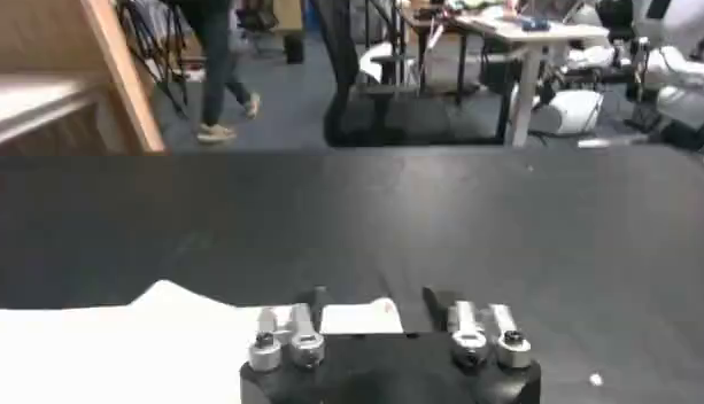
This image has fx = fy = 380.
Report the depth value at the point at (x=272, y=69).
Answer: 485.8 centimetres.
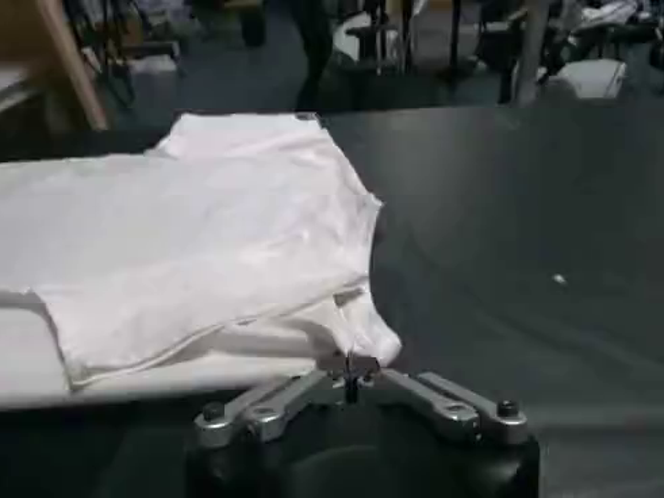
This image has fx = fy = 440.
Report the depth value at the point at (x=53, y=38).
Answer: 98.2 centimetres.
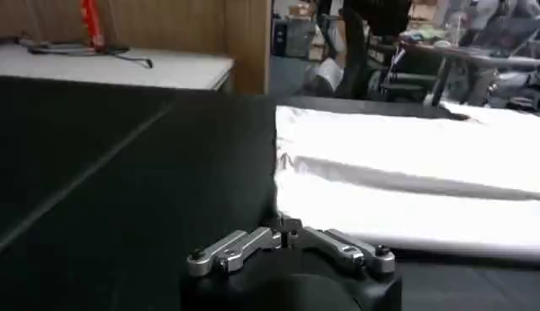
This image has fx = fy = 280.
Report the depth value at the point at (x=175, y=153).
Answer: 37.1 centimetres.
